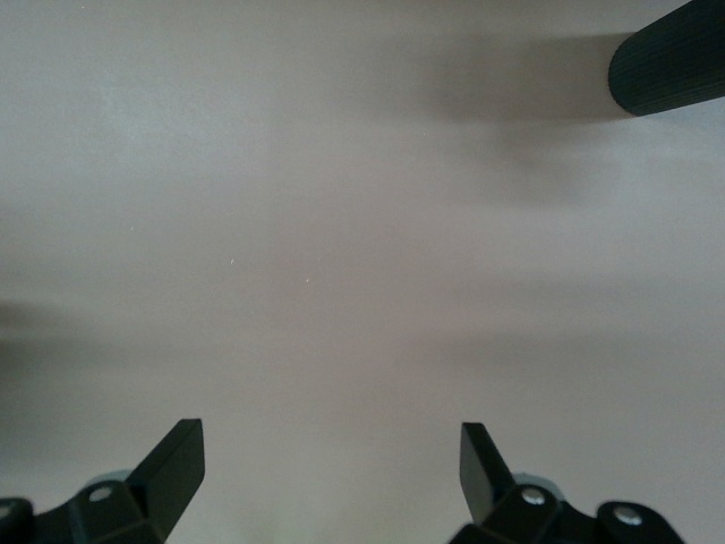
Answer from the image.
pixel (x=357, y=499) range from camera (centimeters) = 62.7
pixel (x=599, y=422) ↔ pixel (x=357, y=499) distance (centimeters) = 35.8
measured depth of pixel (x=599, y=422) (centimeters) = 60.4
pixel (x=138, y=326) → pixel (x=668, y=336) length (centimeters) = 70.4
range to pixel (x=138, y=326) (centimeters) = 57.2
